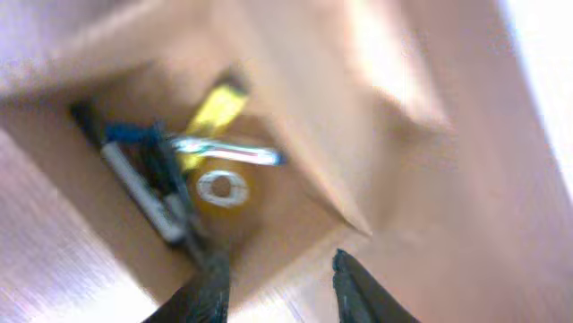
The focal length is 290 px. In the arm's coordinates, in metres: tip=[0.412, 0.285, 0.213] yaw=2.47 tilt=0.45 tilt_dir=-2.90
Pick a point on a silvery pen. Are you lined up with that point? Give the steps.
Silvery pen: at (224, 150)
Going straight down, the gripper lands at: (226, 178)
Offset right in the picture ~ -0.002 m
Offset up in the picture ~ 0.029 m
Picture right, in the arm's axes = (cos(yaw), sin(yaw)) = (cos(2.47), sin(2.47)) = (-0.783, 0.622)
Picture up, in the arm's axes = (-sin(yaw), cos(yaw)) = (-0.622, -0.783)
Move = offset right * picture right + offset up * picture up = -0.002 * (-0.783, 0.622) + 0.029 * (-0.622, -0.783) = (-0.016, -0.024) m
New position = tip + move = (0.412, 0.285) + (-0.016, -0.024) = (0.396, 0.261) m
Length of the move = sqrt((-0.016)**2 + (-0.024)**2) = 0.029 m
Lined up (within 0.02 m)? 0.029 >= 0.02, so no
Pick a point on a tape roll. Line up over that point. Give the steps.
Tape roll: at (220, 187)
Going straight down, the gripper lands at: (226, 178)
Offset right in the picture ~ -0.007 m
Offset up in the picture ~ -0.009 m
Picture right, in the arm's axes = (cos(yaw), sin(yaw)) = (cos(2.47), sin(2.47)) = (-0.783, 0.622)
Picture up, in the arm's axes = (-sin(yaw), cos(yaw)) = (-0.622, -0.783)
Move = offset right * picture right + offset up * picture up = -0.007 * (-0.783, 0.622) + (-0.009) * (-0.622, -0.783) = (0.011, 0.003) m
New position = tip + move = (0.412, 0.285) + (0.011, 0.003) = (0.423, 0.288) m
Length of the move = sqrt(0.011**2 + 0.003**2) = 0.011 m
Lined up already (within 0.02 m)? 0.011 < 0.02, so yes
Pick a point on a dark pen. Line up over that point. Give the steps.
Dark pen: at (143, 183)
Going straight down, the gripper lands at: (226, 178)
Offset right in the picture ~ -0.075 m
Offset up in the picture ~ 0.001 m
Picture right, in the arm's axes = (cos(yaw), sin(yaw)) = (cos(2.47), sin(2.47)) = (-0.783, 0.622)
Picture up, in the arm's axes = (-sin(yaw), cos(yaw)) = (-0.622, -0.783)
Move = offset right * picture right + offset up * picture up = -0.075 * (-0.783, 0.622) + 0.001 * (-0.622, -0.783) = (0.058, -0.047) m
New position = tip + move = (0.412, 0.285) + (0.058, -0.047) = (0.470, 0.238) m
Length of the move = sqrt(0.058**2 + (-0.047)**2) = 0.075 m
Lined up already (within 0.02 m)? 0.075 >= 0.02, so no
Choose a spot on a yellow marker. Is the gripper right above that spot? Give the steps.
Yellow marker: at (213, 114)
Going straight down, the gripper lands at: (226, 178)
Offset right in the picture ~ -0.013 m
Offset up in the picture ~ 0.065 m
Picture right, in the arm's axes = (cos(yaw), sin(yaw)) = (cos(2.47), sin(2.47)) = (-0.783, 0.622)
Picture up, in the arm's axes = (-sin(yaw), cos(yaw)) = (-0.622, -0.783)
Move = offset right * picture right + offset up * picture up = -0.013 * (-0.783, 0.622) + 0.065 * (-0.622, -0.783) = (-0.030, -0.059) m
New position = tip + move = (0.412, 0.285) + (-0.030, -0.059) = (0.382, 0.226) m
Length of the move = sqrt((-0.030)**2 + (-0.059)**2) = 0.066 m
Lined up (within 0.02 m)? 0.066 >= 0.02, so no
